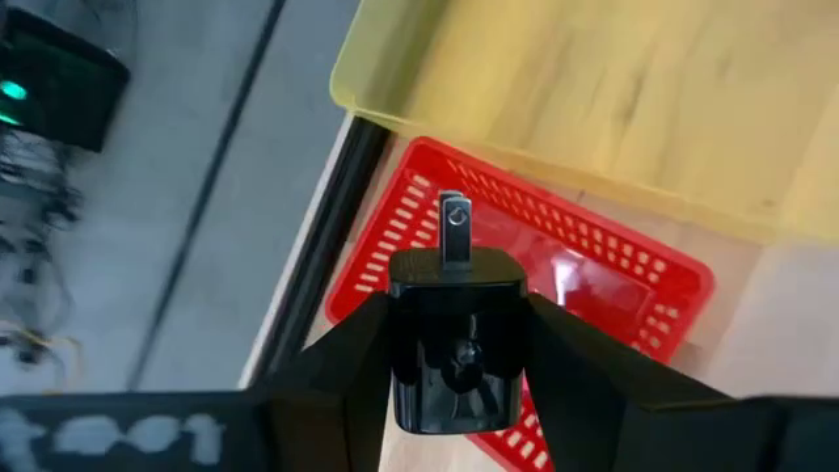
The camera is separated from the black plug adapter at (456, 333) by 94 mm.
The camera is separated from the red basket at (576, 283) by 222 mm.
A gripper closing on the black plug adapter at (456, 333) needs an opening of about 31 mm.
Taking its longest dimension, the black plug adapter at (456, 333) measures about 56 mm.
